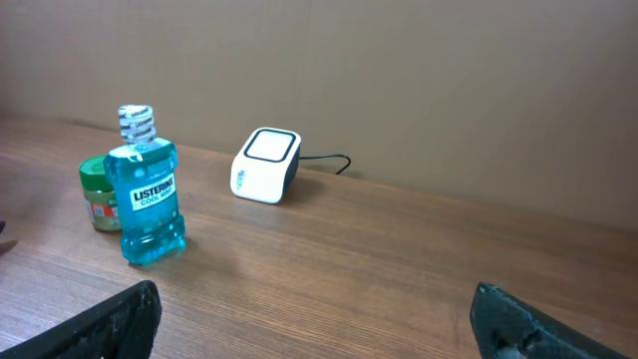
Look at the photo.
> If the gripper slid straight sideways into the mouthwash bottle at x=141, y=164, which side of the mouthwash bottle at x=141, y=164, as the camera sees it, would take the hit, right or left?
Right
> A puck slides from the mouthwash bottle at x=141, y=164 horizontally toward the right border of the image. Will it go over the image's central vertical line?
Yes
